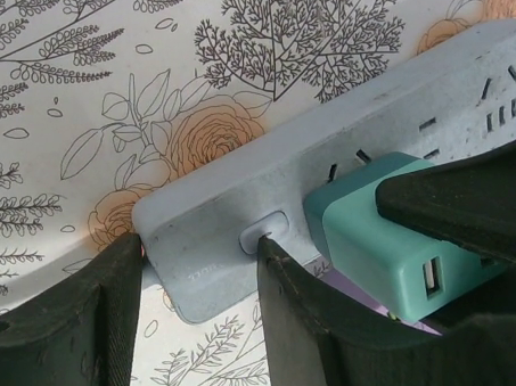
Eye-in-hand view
Q: Fingers closer to the teal USB plug near [381, 245] or the grey power strip near [381, 97]? Reply in plain English.
A: That would be the teal USB plug.
